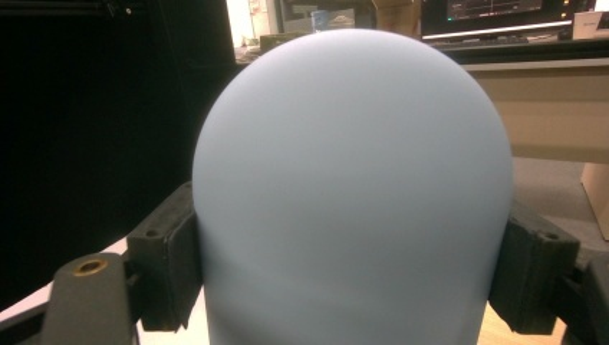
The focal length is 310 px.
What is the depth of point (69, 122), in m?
0.980
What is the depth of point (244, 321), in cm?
7.6
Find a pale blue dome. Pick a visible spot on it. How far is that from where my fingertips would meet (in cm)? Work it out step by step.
Where the fingertips would meet: pixel (328, 196), depth ≈ 11.2 cm
Pale blue dome: pixel (352, 187), depth ≈ 6.3 cm
Ahead = object depth − fingertip depth = 6.3 − 11.2 = -4.9 cm
Right of the fingertips ≈ 0.1 cm
Down from the fingertips ≈ -0.5 cm
Straight-line distance = √(ahead² + right² + down²) = √((-4.9)² + 0.1² + (-0.5)²) = 4.9 cm
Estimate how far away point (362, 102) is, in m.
0.065
